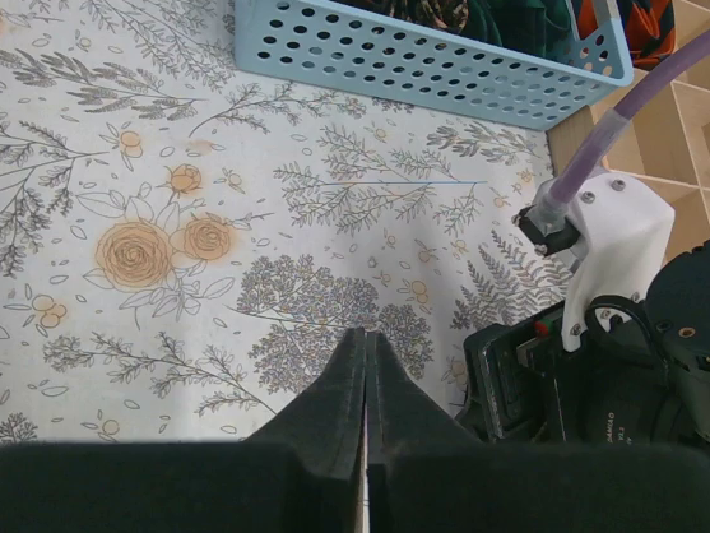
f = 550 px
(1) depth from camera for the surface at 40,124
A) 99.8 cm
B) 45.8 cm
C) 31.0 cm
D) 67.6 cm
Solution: C)
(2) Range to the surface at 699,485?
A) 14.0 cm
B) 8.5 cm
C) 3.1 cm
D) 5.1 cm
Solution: C)
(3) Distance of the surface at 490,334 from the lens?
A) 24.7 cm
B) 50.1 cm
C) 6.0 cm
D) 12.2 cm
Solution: A)
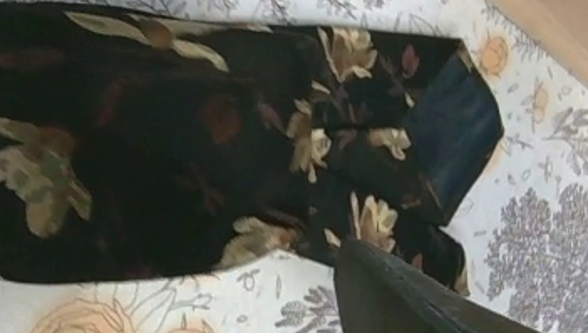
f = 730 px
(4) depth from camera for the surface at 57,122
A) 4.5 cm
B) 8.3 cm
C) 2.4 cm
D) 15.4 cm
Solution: D)
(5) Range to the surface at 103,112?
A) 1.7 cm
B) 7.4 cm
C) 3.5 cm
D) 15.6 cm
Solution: D)
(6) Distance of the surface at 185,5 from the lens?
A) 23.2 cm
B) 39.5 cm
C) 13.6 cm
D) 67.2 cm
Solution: A)
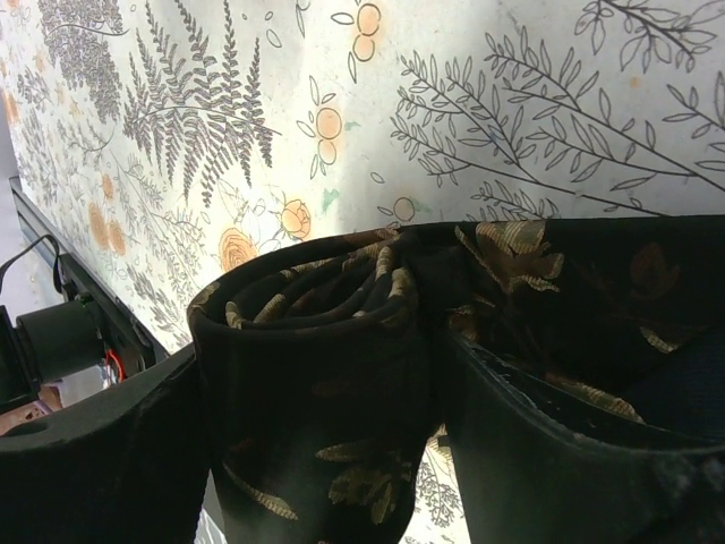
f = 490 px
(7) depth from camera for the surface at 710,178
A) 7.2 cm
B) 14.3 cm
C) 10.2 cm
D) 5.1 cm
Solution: C)
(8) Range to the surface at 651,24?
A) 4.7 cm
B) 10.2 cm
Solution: B)
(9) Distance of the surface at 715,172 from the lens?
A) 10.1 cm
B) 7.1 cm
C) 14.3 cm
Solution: A)
